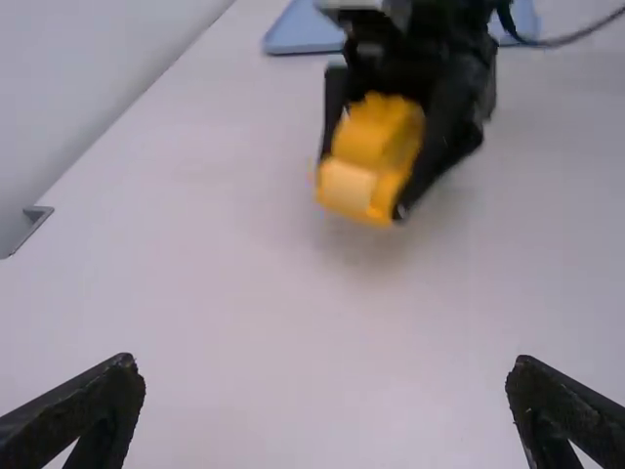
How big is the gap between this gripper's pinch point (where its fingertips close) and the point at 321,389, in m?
0.136

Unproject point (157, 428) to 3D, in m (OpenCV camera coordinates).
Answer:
(-0.094, 0.109, 0.217)

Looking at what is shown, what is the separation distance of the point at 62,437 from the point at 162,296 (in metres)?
0.225

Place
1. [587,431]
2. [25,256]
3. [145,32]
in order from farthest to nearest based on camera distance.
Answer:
[145,32]
[25,256]
[587,431]

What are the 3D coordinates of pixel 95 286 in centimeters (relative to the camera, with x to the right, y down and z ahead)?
(-17.6, 3.8, 29.5)

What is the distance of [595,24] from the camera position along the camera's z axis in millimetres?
479

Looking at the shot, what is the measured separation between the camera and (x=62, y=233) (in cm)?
34.5

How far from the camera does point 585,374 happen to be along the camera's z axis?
0.207 metres

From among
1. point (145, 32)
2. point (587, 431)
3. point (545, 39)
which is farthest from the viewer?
point (145, 32)

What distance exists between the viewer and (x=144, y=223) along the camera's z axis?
338 mm

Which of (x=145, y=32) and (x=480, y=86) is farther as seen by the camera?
(x=145, y=32)

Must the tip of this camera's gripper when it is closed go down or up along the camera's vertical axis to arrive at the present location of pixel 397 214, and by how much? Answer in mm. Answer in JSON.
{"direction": "up", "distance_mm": 49}

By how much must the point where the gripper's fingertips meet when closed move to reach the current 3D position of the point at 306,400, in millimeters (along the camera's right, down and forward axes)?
(-9, 58, 122)

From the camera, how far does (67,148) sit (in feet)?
1.452

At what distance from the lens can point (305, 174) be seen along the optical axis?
355mm

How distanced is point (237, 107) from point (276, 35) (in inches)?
8.02

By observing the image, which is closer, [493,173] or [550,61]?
[493,173]

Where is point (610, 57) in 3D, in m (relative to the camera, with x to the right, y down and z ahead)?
(0.324, -0.202, 0.422)

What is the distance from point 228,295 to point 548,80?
1.316 ft

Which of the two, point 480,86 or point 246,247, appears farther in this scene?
point 246,247

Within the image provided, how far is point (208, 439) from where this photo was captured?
0.209 meters

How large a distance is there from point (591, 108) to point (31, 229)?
0.546m

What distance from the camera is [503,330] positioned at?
0.753ft

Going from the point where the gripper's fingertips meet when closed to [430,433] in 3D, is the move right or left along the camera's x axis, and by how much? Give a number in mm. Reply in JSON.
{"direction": "right", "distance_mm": 57}

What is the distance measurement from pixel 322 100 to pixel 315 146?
0.297 feet

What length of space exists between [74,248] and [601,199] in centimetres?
43.2

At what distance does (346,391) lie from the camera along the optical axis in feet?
0.715
